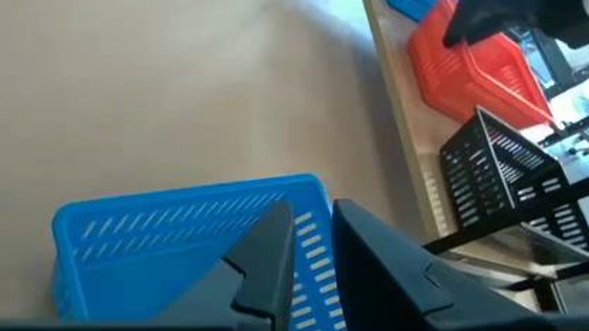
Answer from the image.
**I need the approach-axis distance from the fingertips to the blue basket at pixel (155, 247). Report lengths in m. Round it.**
0.11 m in the pointing direction.

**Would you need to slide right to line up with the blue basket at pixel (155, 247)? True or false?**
false

